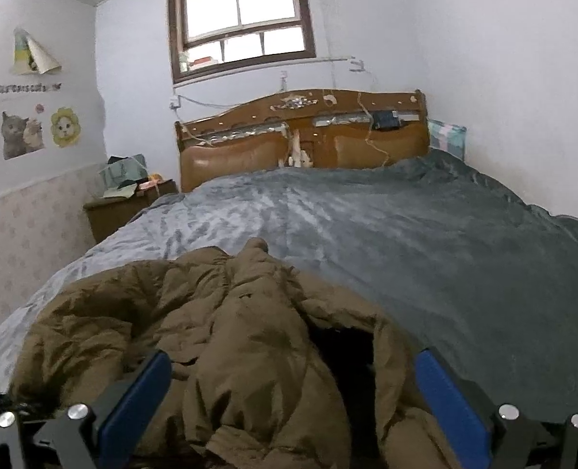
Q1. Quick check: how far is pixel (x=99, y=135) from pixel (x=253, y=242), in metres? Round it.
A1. 2.38 m

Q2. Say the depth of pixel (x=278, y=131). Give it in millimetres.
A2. 2020 mm

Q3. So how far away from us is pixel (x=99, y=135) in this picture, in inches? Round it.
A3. 85 in

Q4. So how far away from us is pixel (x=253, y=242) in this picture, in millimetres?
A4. 670 mm

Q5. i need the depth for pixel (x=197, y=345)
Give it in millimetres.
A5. 406 mm

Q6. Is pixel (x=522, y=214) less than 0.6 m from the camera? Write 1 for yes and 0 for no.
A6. 0

